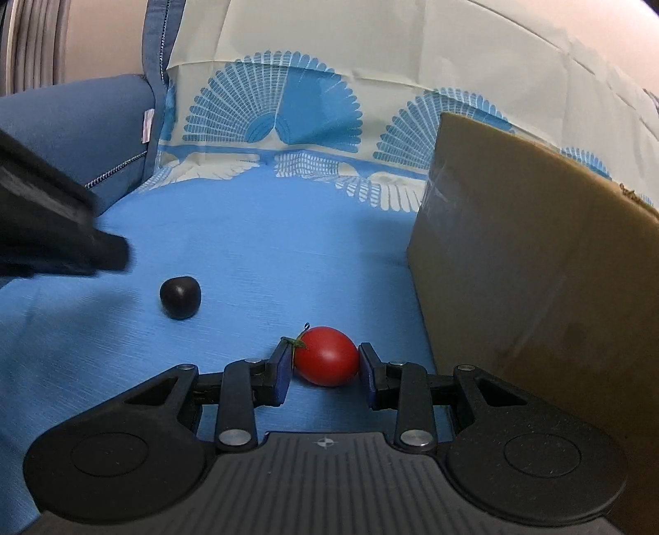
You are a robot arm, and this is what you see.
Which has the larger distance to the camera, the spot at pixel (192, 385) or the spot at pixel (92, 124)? the spot at pixel (92, 124)
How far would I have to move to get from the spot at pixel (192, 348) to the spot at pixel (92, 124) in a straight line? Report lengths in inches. about 11.7 inches
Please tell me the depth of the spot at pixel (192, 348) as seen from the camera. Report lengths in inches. about 6.7 inches
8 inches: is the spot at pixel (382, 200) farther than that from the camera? yes
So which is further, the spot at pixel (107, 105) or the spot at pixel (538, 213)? the spot at pixel (107, 105)
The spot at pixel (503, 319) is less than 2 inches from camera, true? no
